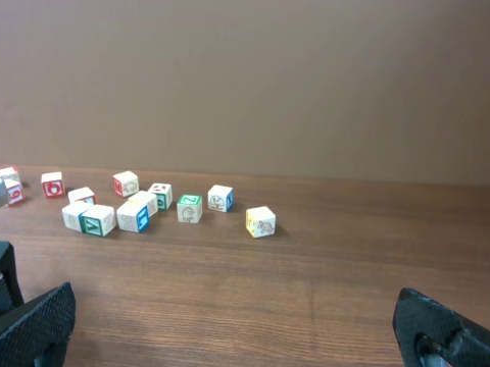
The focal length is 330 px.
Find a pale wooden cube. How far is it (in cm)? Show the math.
Location: (221, 193)
Opposite edges: (221, 186), (221, 211)
Apparent size = 211 - 186 = 25 px
Actual size ≈ 3.9 cm
Distance from the camera = focal length * actual size / apparent size = 330 * 3.9 / 25 = 51.5 cm
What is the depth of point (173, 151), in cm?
63.0
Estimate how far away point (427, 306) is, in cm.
8.0
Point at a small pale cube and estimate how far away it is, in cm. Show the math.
Location: (261, 218)
Opposite edges: (246, 221), (275, 221)
Apparent size = 275 - 246 = 29 px
Actual size ≈ 3.9 cm
Distance from the camera = focal length * actual size / apparent size = 330 * 3.9 / 29 = 44.4 cm
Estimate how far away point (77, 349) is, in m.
0.289
